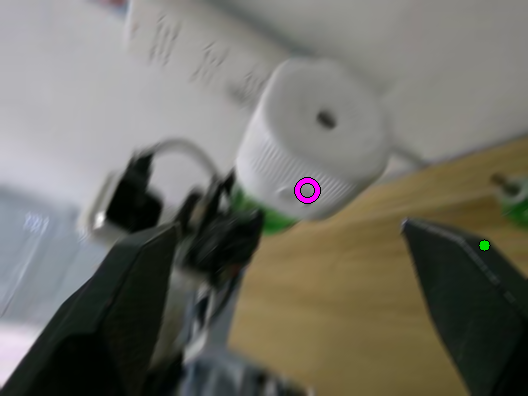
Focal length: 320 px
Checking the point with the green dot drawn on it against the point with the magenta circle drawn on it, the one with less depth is the point with the green dot drawn on it.
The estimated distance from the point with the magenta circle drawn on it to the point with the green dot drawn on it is 5.8 centimeters.
